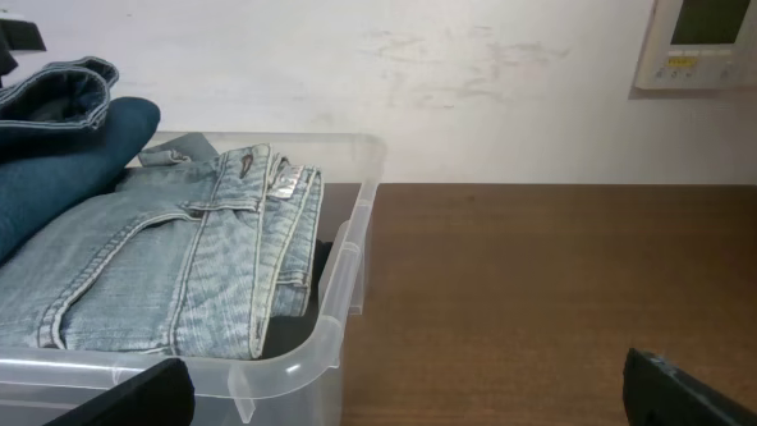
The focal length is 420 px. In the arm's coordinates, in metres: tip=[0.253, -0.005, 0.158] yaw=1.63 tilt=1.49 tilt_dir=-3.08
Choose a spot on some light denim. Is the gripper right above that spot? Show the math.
Light denim: at (160, 273)
Where the gripper would land: below the picture
Gap right in the picture ≈ -0.126 m
Gap up in the picture ≈ 0.119 m
Picture right, in the arm's axes = (cos(yaw), sin(yaw)) = (cos(1.63), sin(1.63)) = (-0.059, 0.998)
Picture up, in the arm's axes = (-sin(yaw), cos(yaw)) = (-0.998, -0.059)
Move = gap right * picture right + gap up * picture up = -0.126 * (-0.059, 0.998) + 0.119 * (-0.998, -0.059) = (-0.111, -0.133) m
New position = tip + move = (0.253, -0.005) + (-0.111, -0.133) = (0.142, -0.138) m
Distance to move = sqrt((-0.111)^2 + (-0.133)^2) = 0.173 m
Lined up (within 0.02 m)? 0.173 >= 0.02, so no
